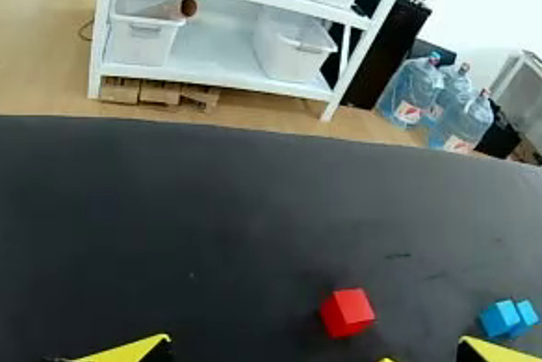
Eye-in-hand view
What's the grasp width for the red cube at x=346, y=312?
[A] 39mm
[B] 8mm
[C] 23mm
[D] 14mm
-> A
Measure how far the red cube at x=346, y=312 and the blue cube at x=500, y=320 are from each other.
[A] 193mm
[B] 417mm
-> A
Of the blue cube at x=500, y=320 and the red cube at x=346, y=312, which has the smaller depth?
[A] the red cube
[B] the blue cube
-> A
